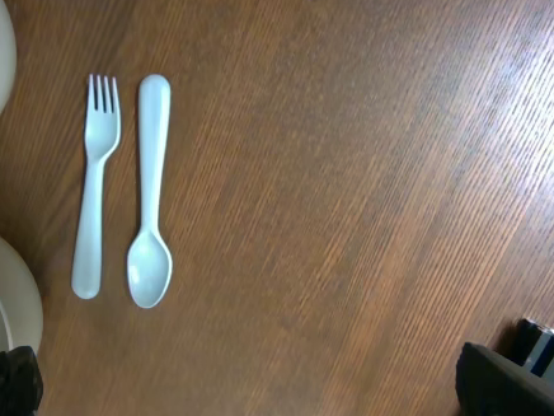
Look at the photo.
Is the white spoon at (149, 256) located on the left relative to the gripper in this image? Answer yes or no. yes
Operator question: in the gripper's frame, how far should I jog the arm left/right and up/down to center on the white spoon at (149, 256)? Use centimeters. 6.4 left, 7.6 down
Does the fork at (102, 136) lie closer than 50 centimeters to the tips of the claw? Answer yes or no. yes
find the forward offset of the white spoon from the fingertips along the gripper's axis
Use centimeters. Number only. 18.5
